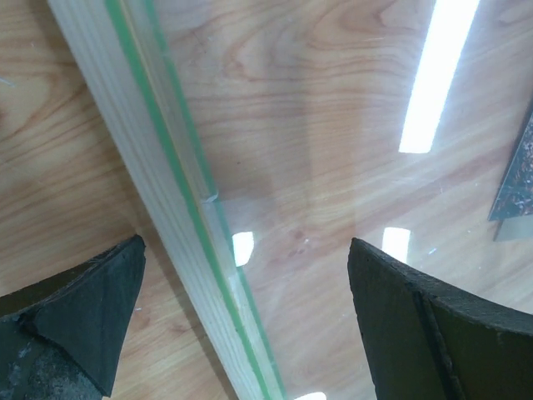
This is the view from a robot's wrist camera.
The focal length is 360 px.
- What's the spacing between the jaw tips and the pane near <361, 99>? Roughly is fine.
- 0.09 m
